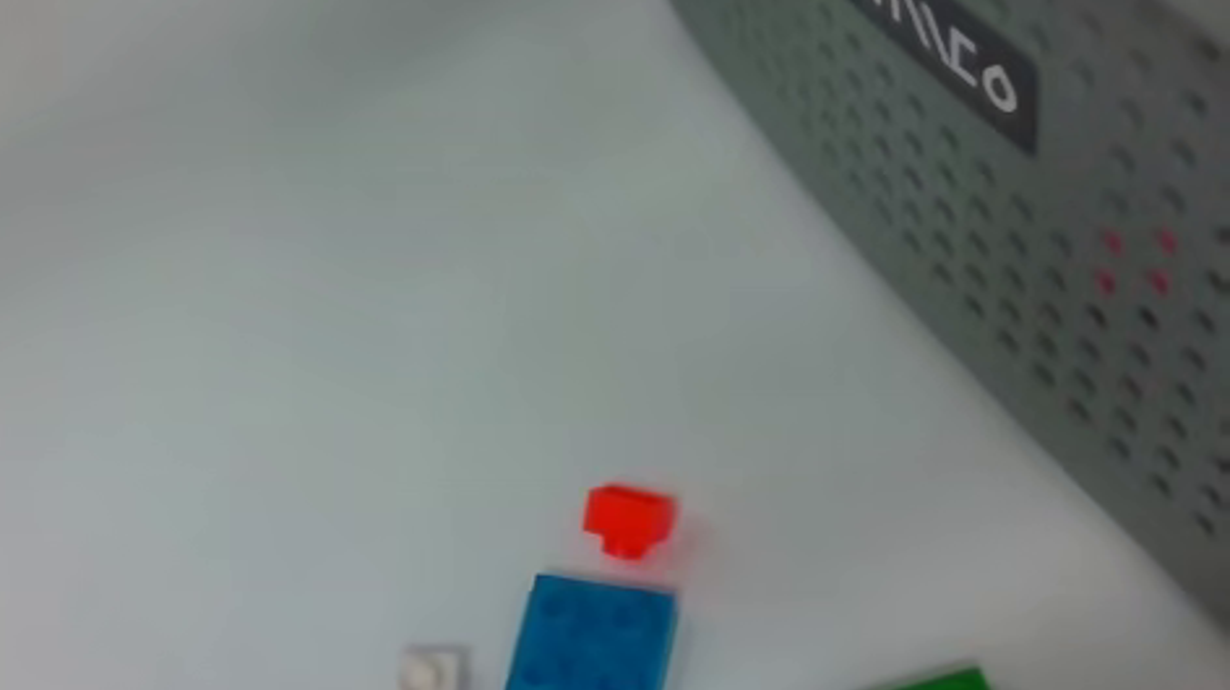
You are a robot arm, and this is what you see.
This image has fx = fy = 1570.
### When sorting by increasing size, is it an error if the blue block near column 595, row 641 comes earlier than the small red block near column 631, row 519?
yes

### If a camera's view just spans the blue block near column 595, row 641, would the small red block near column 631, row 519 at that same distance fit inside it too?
yes

